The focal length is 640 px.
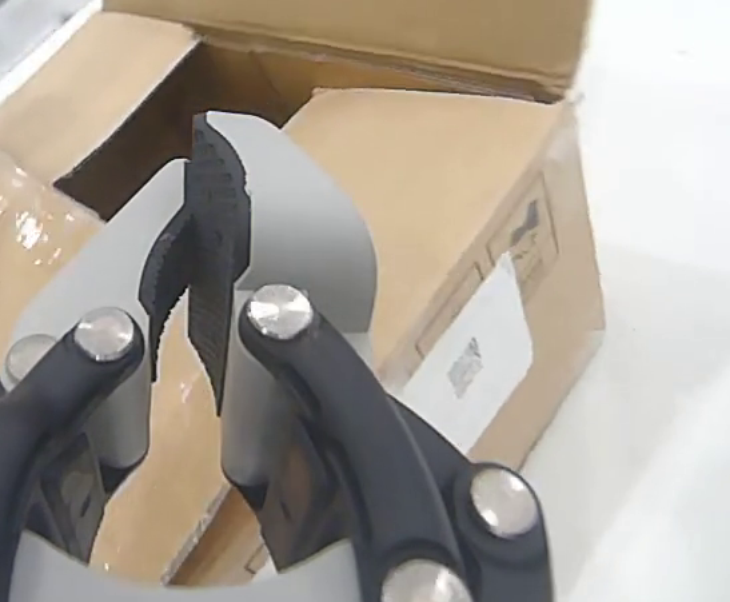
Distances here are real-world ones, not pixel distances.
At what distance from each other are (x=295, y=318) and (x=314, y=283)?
0.013 meters

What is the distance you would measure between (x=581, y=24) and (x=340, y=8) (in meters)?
0.100

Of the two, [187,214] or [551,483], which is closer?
[187,214]

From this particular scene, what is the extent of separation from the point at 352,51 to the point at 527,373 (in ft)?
0.483

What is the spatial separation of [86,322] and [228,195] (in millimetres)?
32

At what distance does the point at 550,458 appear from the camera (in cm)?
32.3

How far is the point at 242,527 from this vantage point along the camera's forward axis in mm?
181

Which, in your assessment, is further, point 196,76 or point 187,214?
point 196,76

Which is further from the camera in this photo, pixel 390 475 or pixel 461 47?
pixel 461 47

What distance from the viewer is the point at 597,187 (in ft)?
1.243

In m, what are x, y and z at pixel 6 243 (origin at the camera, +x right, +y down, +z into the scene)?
(-0.152, -0.021, 0.250)

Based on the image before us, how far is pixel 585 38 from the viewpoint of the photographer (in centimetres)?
20.6

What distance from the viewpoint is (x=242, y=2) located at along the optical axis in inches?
11.45

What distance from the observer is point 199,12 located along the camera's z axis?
31.6 cm

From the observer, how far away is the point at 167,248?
0.325 feet

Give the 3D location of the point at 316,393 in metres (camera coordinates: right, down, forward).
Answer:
(-0.006, 0.011, 0.081)

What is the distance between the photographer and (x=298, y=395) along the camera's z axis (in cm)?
8.2

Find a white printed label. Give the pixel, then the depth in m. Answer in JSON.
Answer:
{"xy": [486, 339], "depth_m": 0.236}
